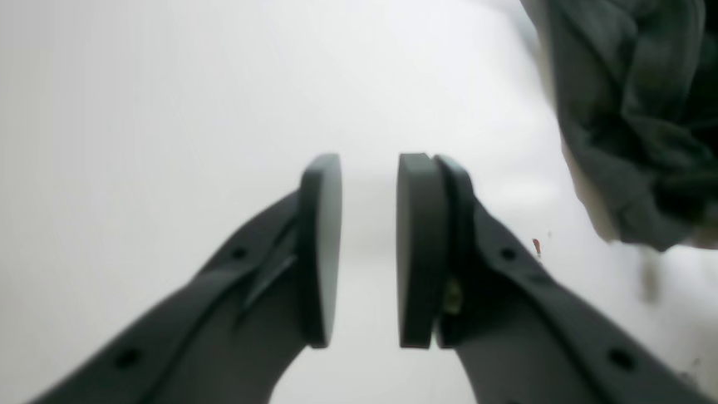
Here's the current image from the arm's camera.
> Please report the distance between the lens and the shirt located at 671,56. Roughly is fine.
263 mm
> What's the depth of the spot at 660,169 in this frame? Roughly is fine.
256 mm
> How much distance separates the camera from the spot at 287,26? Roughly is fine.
241 mm
